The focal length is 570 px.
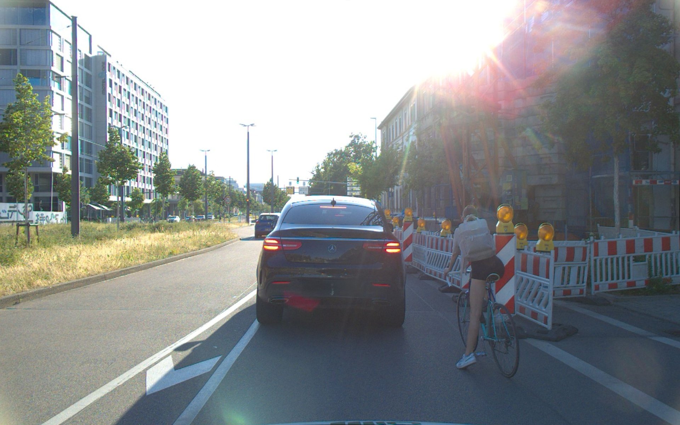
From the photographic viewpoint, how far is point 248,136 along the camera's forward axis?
73.5 meters

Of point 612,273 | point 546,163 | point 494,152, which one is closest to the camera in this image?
point 612,273

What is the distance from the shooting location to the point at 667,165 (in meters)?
16.4

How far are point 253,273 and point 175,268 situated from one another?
2.53 m

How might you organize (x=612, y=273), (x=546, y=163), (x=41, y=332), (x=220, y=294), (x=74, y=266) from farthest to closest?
(x=546, y=163) → (x=74, y=266) → (x=612, y=273) → (x=220, y=294) → (x=41, y=332)

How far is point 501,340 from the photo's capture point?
553 cm

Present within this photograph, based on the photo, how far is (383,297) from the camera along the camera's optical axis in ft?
22.9

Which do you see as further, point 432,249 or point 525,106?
point 525,106

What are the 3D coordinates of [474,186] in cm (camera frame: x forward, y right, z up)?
(1777, 402, 66)

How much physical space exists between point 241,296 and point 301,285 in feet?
12.4

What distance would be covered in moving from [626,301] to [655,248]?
1273mm

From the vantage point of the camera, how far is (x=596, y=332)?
768cm

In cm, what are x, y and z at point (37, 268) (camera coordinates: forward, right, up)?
(1237, -667, -122)

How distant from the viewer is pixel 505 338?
18.2 ft

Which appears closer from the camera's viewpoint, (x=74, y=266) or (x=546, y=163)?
(x=74, y=266)

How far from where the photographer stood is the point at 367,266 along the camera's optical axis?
6921 millimetres

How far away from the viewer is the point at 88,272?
39.3 feet

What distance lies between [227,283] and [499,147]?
8.16 metres

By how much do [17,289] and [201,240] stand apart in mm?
14240

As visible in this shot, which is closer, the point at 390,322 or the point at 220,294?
the point at 390,322

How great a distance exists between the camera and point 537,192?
16631mm

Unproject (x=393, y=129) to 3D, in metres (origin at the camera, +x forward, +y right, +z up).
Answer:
(65.47, 5.52, 8.66)

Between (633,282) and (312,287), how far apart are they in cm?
693
